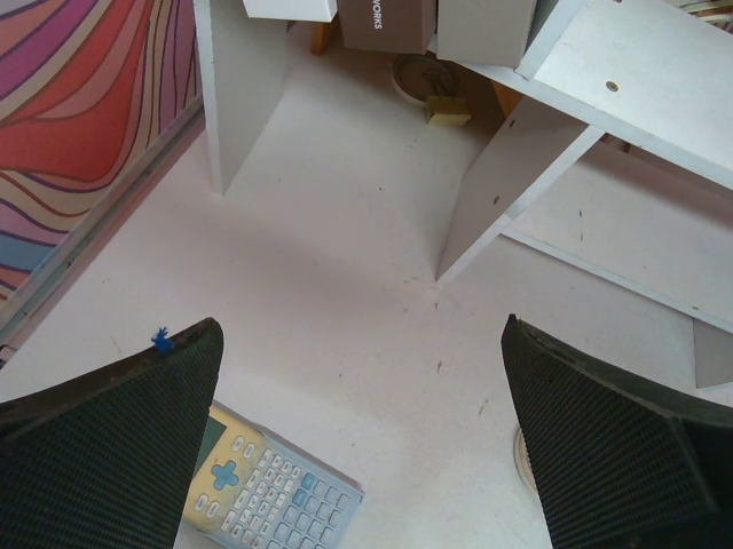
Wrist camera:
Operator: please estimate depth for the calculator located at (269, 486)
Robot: Roughly 0.342 meters.
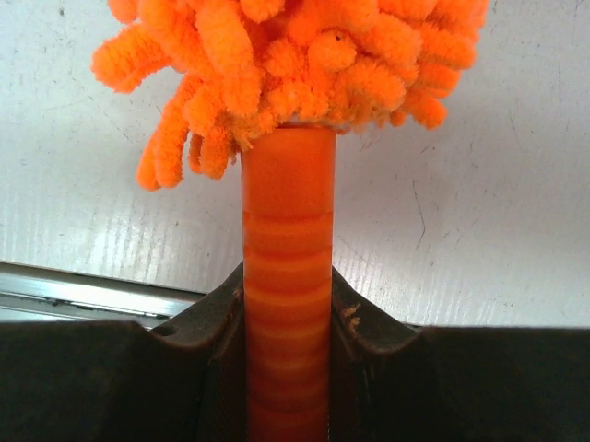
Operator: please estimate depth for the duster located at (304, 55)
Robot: Roughly 0.076 meters.
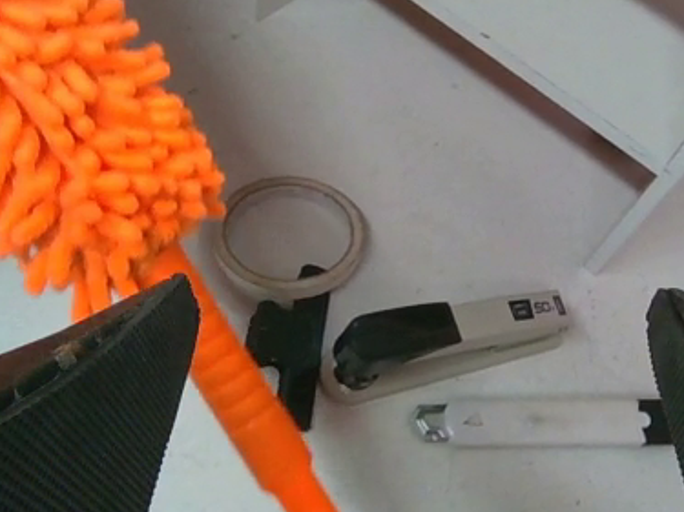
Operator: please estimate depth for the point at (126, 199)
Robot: Roughly 0.270 meters.
